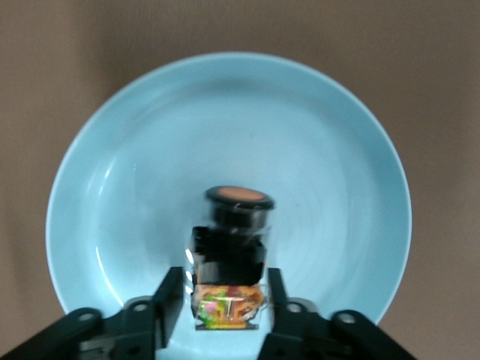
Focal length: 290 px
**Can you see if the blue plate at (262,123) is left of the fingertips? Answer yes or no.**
No

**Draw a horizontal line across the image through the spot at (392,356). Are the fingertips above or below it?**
Above

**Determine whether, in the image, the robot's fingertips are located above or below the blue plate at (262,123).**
Below

